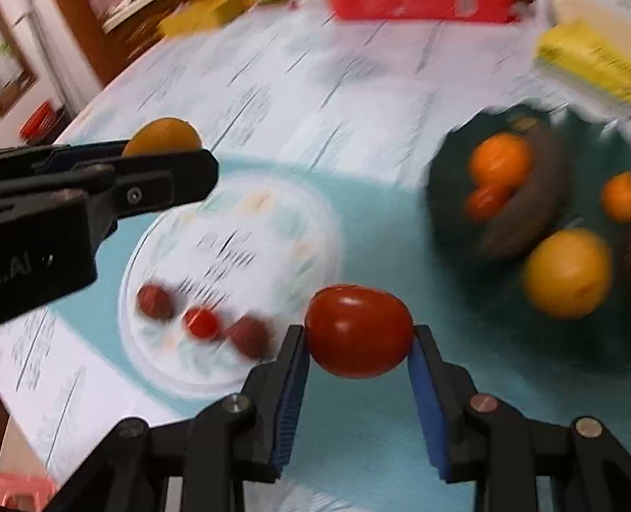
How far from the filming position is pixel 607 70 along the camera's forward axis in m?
0.238

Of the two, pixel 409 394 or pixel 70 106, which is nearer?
pixel 409 394

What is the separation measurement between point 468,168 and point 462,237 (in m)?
0.066

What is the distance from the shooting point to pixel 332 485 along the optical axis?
0.179m

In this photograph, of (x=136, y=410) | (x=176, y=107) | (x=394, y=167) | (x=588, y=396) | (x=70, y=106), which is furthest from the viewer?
(x=70, y=106)

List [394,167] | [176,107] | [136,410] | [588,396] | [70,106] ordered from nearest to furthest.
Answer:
[588,396] → [136,410] → [394,167] → [176,107] → [70,106]

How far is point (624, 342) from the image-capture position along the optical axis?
153mm

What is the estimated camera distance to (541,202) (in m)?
0.198

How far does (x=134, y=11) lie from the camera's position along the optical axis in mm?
1136

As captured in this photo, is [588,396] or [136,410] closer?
[588,396]

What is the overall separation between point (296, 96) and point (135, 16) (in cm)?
139.5

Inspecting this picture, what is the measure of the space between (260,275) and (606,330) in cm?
24.2

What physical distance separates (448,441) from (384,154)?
26.9 centimetres

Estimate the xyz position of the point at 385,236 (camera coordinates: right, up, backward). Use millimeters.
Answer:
(51, 14, -257)

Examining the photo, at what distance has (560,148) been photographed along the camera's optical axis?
21.9 cm

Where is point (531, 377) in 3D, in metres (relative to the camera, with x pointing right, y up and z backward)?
(0.128, -0.076, -0.179)

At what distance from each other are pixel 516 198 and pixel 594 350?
4.42 inches

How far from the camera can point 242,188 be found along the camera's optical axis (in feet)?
1.048

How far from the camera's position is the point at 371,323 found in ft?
0.348

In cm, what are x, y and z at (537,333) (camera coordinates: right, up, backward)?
(12.5, -4.6, -17.4)

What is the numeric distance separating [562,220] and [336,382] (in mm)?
195

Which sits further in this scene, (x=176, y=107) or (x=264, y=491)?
(x=176, y=107)

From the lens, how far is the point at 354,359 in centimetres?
10.7
